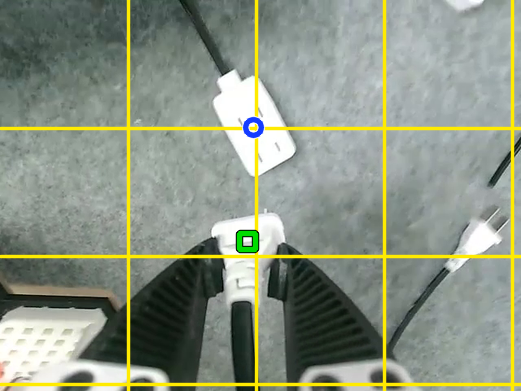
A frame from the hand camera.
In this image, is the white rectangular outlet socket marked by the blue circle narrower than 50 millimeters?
yes

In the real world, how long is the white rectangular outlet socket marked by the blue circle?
Measured along its longest side, the white rectangular outlet socket marked by the blue circle is about 62 millimeters.

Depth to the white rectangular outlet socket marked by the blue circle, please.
The z-distance from the camera to the white rectangular outlet socket marked by the blue circle is 217 millimeters.

